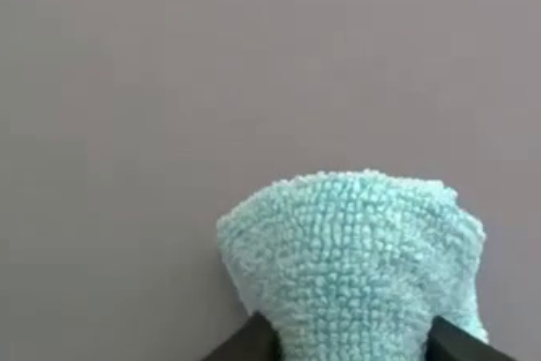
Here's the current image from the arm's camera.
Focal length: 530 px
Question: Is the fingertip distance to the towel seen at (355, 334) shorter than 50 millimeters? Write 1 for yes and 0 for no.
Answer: 1

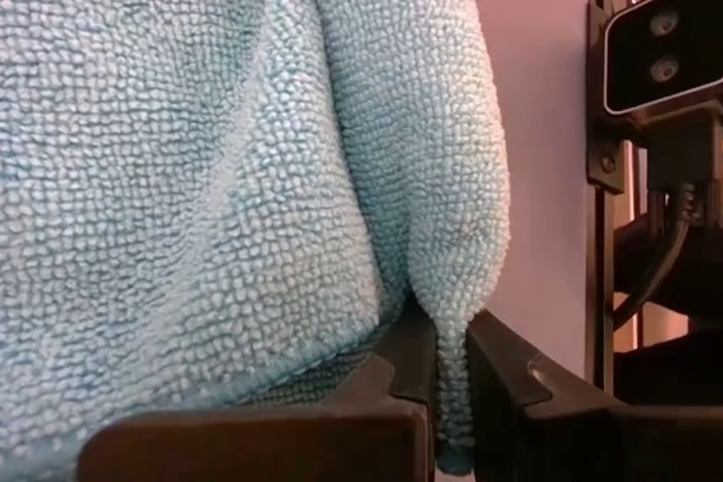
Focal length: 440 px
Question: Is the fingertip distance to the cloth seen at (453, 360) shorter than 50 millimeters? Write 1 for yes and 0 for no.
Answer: 1

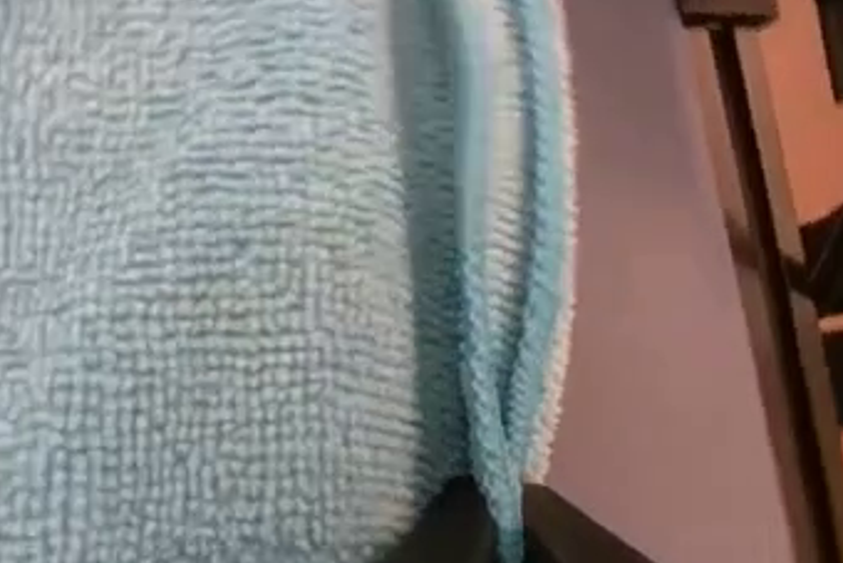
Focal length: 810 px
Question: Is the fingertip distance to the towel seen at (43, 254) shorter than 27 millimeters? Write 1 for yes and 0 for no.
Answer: 0

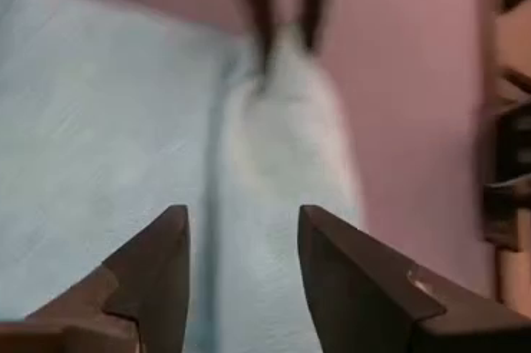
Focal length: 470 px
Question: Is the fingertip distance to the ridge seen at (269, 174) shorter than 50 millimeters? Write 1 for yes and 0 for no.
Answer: 0

